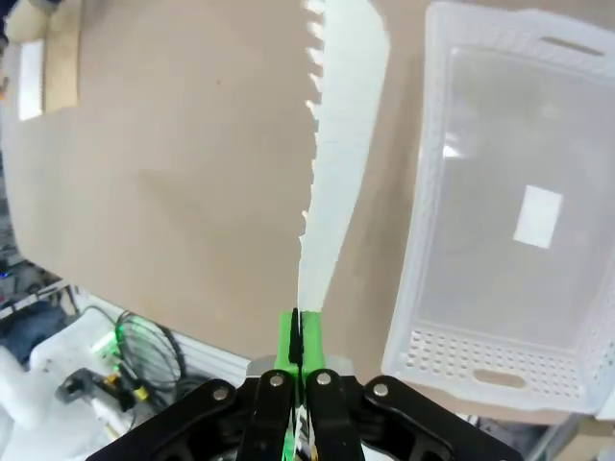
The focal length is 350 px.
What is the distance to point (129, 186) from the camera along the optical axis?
17.20 inches

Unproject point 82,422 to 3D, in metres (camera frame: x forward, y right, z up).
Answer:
(0.946, -0.815, -0.664)

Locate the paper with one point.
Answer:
(341,144)

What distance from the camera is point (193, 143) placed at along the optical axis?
0.37 meters

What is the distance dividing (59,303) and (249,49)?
2663 mm

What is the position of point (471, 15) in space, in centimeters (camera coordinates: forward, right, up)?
(17.8, 10.7, 14.6)

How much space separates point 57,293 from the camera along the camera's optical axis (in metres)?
2.15

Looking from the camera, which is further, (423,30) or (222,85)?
(222,85)

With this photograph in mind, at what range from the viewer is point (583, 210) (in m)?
0.23

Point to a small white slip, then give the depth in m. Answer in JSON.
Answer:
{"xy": [539, 215], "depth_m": 0.254}

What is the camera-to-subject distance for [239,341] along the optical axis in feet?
1.44

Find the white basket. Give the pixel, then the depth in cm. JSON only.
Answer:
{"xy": [423, 191], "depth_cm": 24.6}

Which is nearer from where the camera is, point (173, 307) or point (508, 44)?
point (508, 44)

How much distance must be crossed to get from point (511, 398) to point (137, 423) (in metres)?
1.06

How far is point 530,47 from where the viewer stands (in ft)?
0.64

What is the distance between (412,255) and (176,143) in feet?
0.97

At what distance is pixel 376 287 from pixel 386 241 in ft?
0.16

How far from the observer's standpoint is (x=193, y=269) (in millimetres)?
431

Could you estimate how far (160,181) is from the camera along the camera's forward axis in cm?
40.9

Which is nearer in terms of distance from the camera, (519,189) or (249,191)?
(519,189)
